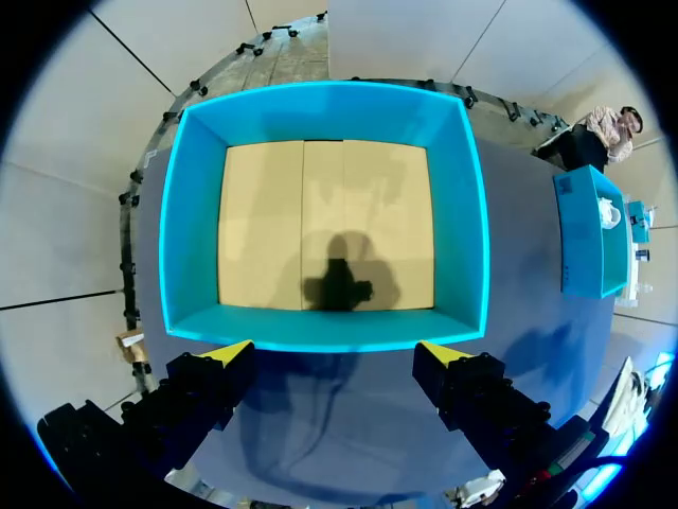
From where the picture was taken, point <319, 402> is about 34.4 cm away.
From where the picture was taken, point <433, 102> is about 21.5 cm away.
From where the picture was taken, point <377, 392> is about 34.4 cm away.
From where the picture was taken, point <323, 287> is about 33.9 cm away.
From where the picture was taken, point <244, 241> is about 33.7 cm away.
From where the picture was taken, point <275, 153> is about 33.6 cm away.
